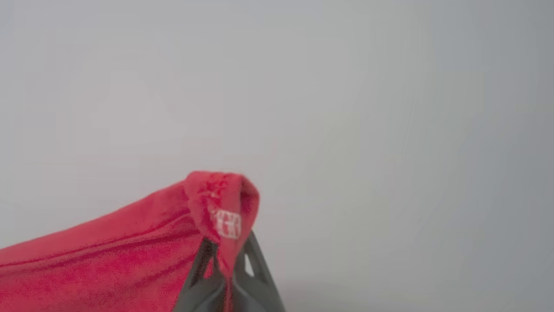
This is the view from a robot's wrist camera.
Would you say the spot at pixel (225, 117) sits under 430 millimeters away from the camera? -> yes
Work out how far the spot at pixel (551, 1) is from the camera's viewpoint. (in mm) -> The spot at pixel (551, 1) sits about 245 millimeters away.
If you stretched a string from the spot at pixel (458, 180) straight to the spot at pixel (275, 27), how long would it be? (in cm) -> roughly 20.4 centimeters
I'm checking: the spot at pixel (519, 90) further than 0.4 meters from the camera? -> no
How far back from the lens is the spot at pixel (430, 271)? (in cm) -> Maybe 36.5 centimeters.
